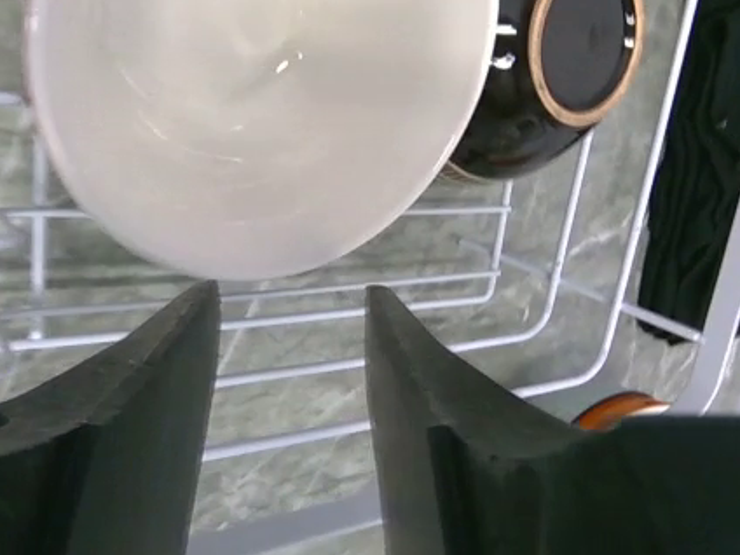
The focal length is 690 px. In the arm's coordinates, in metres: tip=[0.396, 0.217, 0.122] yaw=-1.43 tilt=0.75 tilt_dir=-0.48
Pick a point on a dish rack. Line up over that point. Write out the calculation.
Dish rack: pixel (27, 224)
Spot straight below the gripper: (266, 283)
Error right in the image ≈ -0.042 m
Error up in the image ≈ -0.005 m (measured in the arm's xy plane; from this camera angle, the point appears above the landing spot)
Image right, in the arm's axes = (cos(yaw), sin(yaw)) = (cos(-1.43), sin(-1.43)) = (0.140, -0.990)
Image up, in the arm's axes = (-sin(yaw), cos(yaw)) = (0.990, 0.140)
Move = error right · image right + error up · image up = -0.042 · (0.140, -0.990) + (-0.005) · (0.990, 0.140) = (-0.011, 0.041) m
New position = tip + move = (0.396, 0.217) + (-0.011, 0.041) = (0.385, 0.258) m
Distance to move = √((-0.011)² + 0.041²) = 0.042 m
Lined up to begin with (within 0.02 m)? 0.042 ≥ 0.02, so no
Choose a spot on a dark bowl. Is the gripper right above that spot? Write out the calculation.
Dark bowl: pixel (569, 18)
Spot straight below the gripper: (266, 283)
Error right in the image ≈ 0.105 m
Error up in the image ≈ 0.059 m
Image right, in the arm's axes = (cos(yaw), sin(yaw)) = (cos(-1.43), sin(-1.43)) = (0.140, -0.990)
Image up, in the arm's axes = (-sin(yaw), cos(yaw)) = (0.990, 0.140)
Move = error right · image right + error up · image up = 0.105 · (0.140, -0.990) + 0.059 · (0.990, 0.140) = (0.073, -0.096) m
New position = tip + move = (0.396, 0.217) + (0.073, -0.096) = (0.469, 0.121) m
Distance to move = √(0.073² + (-0.096)²) = 0.121 m
Lined up (within 0.02 m)? 0.121 ≥ 0.02, so no
